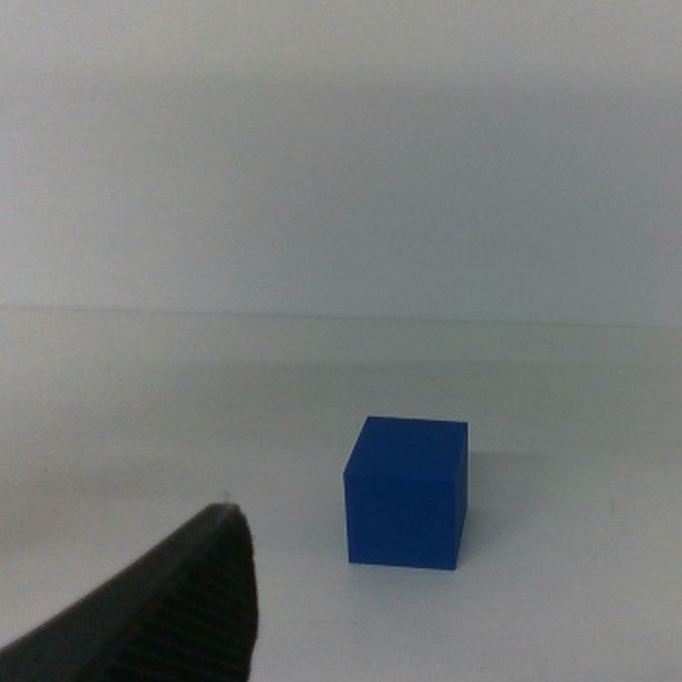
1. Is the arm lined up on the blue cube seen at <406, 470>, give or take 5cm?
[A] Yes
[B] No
B
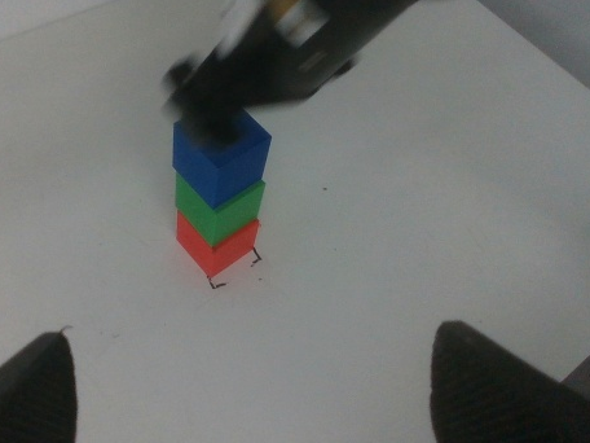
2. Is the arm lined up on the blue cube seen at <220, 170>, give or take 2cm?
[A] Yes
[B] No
B
